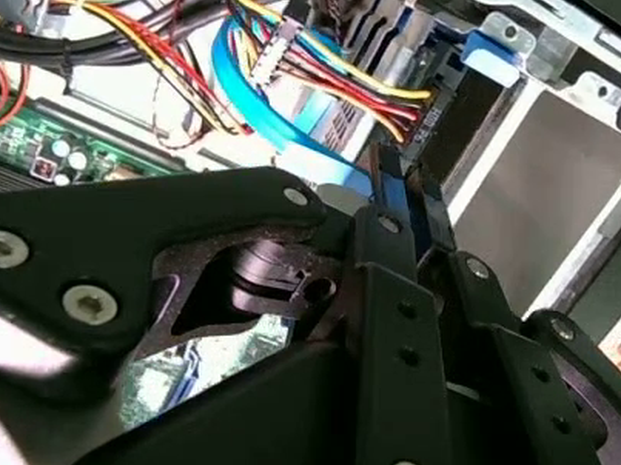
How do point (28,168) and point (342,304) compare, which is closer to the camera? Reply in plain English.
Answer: Weighing point (28,168) against point (342,304) for camera distance, the nearer is point (342,304).
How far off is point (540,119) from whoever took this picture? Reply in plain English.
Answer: Point (540,119) lies at roughly 28.1 cm from the camera.
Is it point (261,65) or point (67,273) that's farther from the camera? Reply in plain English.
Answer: Between point (261,65) and point (67,273), the one lying at greater depth is point (261,65).
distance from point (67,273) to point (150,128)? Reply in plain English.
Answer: Measured point to point, point (67,273) and point (150,128) are 26.5 cm apart.
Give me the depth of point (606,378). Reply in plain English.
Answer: The camera is separated from point (606,378) by 10.9 cm.
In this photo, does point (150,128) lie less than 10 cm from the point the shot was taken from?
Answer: no
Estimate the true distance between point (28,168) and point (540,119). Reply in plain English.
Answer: Point (540,119) lies at a distance from point (28,168) of about 25.6 cm.
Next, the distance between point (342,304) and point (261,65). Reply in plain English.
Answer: The distance separating point (342,304) and point (261,65) is roughly 8.6 cm.
